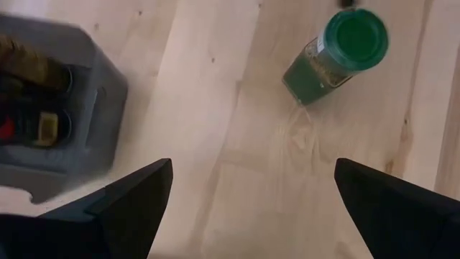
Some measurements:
Which gripper side, left or right, should face away from the green-lidded jar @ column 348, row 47 for a sideways push, as the camera sees it? left
After exchanging the two side halves of this picture, would the right half contain the green-lidded jar? no
